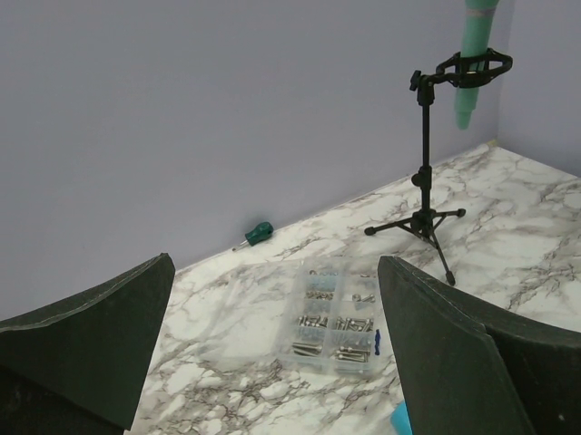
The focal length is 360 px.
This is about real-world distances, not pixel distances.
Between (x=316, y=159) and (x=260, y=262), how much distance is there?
0.792 feet

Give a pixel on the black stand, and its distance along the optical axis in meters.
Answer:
[424, 136], 0.529 meters

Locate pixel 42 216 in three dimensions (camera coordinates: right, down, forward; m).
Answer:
(-0.424, -0.010, 0.594)

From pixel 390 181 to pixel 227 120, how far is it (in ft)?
1.379

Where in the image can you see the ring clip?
[472,68]

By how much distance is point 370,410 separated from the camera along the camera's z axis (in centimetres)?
43.8

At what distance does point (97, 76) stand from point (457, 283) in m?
0.643

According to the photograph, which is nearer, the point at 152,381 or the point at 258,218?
the point at 152,381

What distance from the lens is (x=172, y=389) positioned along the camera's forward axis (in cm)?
51.7

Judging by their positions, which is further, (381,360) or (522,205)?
(522,205)

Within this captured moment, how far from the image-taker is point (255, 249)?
29.21 inches

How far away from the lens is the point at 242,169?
0.692 meters

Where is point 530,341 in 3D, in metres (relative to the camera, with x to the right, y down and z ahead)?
(0.041, 0.020, 0.060)

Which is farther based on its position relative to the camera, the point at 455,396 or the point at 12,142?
the point at 12,142

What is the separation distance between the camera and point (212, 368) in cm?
53.2

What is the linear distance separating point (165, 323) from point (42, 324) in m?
0.591

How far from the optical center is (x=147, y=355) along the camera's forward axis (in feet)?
0.408

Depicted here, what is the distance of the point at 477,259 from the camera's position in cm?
59.6

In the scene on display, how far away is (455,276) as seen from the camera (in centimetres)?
57.8
